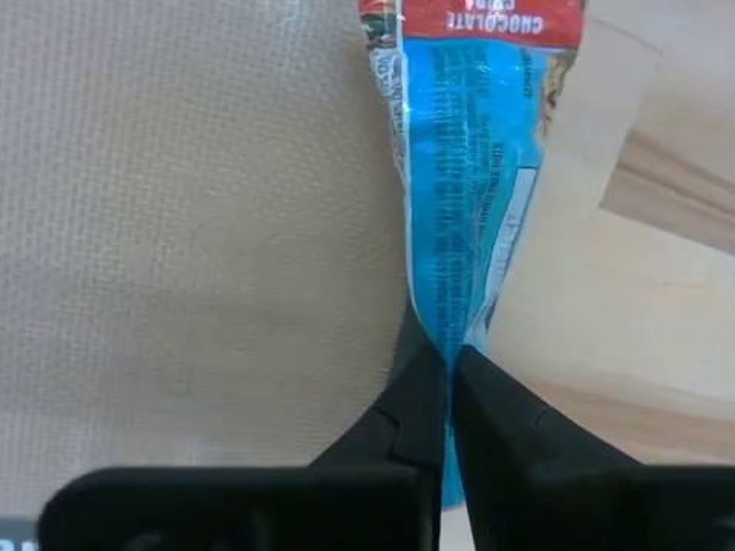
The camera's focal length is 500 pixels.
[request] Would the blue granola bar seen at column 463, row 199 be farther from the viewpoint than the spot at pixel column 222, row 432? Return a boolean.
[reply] False
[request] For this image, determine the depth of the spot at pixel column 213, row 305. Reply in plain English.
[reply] Maybe 12.8 cm.
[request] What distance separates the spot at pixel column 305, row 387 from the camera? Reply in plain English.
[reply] 13.8 cm or so.
